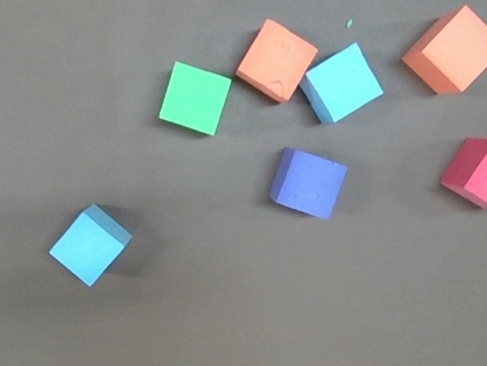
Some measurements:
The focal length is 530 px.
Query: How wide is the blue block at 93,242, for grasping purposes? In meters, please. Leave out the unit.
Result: 0.070
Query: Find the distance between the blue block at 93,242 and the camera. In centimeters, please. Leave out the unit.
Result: 55.9
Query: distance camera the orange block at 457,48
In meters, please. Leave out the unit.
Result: 0.529
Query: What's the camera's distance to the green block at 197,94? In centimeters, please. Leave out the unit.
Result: 54.1
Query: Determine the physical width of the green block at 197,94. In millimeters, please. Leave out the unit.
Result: 60
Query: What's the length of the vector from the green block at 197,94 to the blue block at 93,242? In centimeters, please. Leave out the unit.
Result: 18.8
